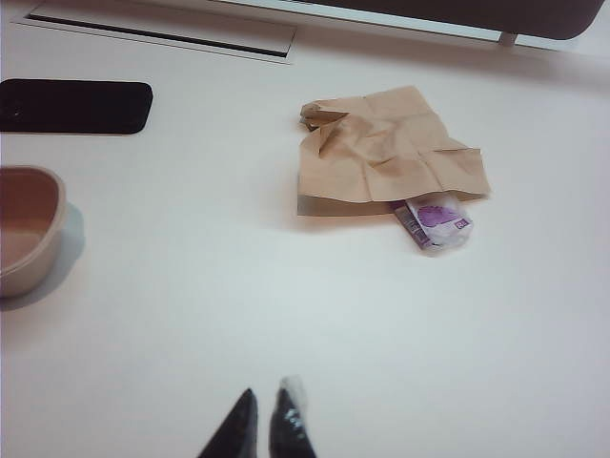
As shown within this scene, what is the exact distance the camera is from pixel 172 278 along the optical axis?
1.146 ft

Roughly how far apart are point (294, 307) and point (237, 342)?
0.166ft

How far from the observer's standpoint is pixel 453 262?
0.383 metres

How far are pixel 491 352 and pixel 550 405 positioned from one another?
0.050 m

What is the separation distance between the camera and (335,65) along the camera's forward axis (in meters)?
0.587

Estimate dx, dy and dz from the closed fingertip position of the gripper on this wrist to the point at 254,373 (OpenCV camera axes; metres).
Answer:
(-0.030, 0.065, 0.208)

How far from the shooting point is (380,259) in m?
0.379

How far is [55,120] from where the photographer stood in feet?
1.472

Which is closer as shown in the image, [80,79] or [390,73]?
[80,79]

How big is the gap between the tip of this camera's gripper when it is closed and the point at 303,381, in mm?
219

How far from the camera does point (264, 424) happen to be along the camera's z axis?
0.283m

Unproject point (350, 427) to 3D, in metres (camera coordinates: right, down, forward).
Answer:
(0.026, 0.132, 0.286)

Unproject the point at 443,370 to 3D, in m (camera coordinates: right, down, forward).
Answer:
(0.097, 0.104, 0.317)

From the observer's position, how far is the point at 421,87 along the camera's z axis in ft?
1.865

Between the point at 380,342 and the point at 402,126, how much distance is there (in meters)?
0.239

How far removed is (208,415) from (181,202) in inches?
7.70

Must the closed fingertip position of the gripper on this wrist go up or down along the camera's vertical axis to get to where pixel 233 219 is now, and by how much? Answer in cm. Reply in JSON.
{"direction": "up", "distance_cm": 4.4}

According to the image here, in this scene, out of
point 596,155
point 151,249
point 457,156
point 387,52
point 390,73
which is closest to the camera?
point 151,249

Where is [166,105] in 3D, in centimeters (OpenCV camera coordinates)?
(-16.5, -14.0, 49.8)

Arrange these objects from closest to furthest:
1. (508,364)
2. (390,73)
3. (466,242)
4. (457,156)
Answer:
(508,364), (466,242), (457,156), (390,73)

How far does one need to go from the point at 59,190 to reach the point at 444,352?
0.318 meters

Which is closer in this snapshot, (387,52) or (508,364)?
(508,364)

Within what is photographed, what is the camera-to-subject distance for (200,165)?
1.438 feet

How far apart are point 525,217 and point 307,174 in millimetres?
222

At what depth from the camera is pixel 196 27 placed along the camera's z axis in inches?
24.53

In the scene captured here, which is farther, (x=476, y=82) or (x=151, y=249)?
(x=476, y=82)

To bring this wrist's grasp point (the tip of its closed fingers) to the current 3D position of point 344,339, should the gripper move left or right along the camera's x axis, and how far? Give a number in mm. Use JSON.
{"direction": "right", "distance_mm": 35}
